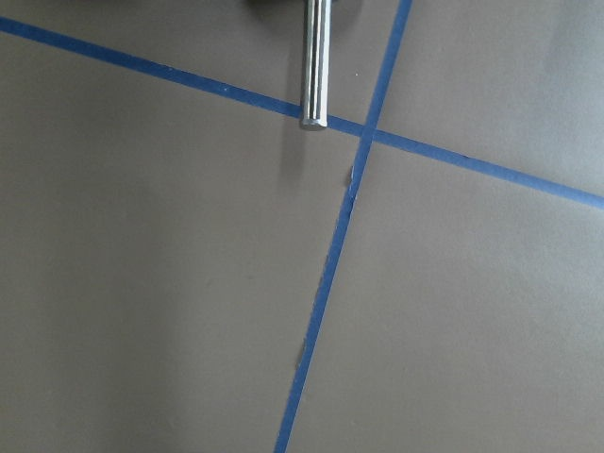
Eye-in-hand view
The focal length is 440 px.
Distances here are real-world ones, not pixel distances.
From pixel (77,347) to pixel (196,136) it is 0.189 meters.
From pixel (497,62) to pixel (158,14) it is 0.278 meters.
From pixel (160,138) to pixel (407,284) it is 0.235 meters.
